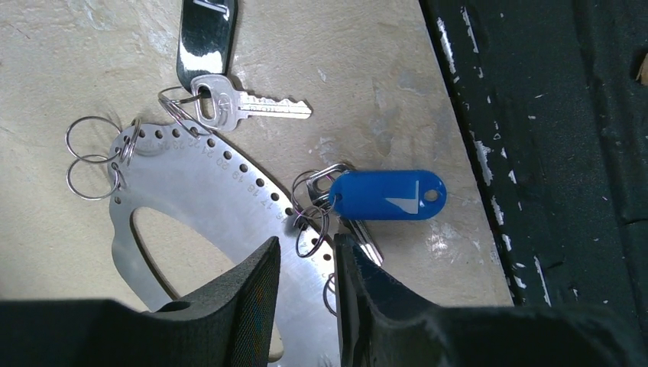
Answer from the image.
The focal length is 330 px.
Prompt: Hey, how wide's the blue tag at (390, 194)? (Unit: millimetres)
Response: roughly 22 millimetres

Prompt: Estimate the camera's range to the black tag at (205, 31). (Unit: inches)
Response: roughly 5.2 inches

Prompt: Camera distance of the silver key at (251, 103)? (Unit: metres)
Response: roughly 0.143 metres

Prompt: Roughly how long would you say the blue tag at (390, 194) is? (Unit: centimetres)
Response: roughly 5.0 centimetres

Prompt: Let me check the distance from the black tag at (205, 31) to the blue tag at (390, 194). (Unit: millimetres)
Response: roughly 101 millimetres

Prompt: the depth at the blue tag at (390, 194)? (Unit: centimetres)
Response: roughly 13.9 centimetres

